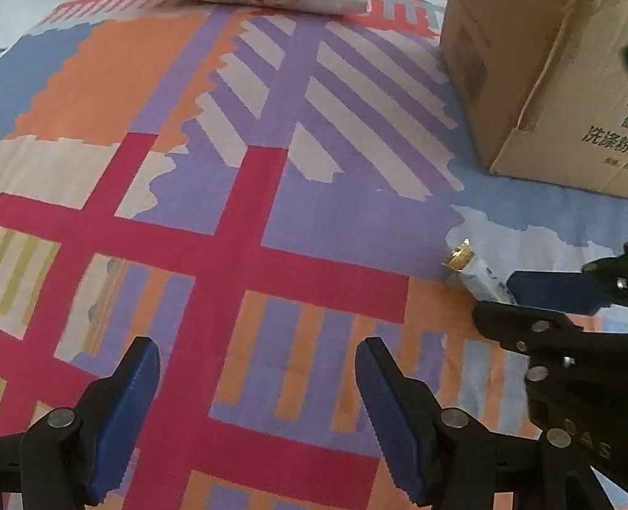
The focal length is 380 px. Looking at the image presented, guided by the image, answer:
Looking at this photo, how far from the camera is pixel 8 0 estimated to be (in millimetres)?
428

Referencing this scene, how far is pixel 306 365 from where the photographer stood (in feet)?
0.530

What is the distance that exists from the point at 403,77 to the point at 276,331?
0.208 meters

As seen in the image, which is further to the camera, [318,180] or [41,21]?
[41,21]

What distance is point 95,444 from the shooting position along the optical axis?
0.064 metres

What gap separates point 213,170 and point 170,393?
12.6cm

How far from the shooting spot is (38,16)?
0.355 metres

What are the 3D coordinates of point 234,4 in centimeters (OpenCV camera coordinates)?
(-7.0, -24.8, 31.3)

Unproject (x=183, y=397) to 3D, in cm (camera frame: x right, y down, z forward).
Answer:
(-5.5, 6.3, 15.1)

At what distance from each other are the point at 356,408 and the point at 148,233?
5.37 inches

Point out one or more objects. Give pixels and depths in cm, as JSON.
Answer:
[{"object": "patterned cloth", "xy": [200, 209], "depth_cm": 19.8}]

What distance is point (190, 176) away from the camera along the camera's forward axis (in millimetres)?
208

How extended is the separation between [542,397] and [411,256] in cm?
10.4

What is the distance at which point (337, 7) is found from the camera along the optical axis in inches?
11.14

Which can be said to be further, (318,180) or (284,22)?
(284,22)

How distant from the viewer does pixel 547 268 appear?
18.9 centimetres

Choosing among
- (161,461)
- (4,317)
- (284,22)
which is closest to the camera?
(161,461)

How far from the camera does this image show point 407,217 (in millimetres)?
200
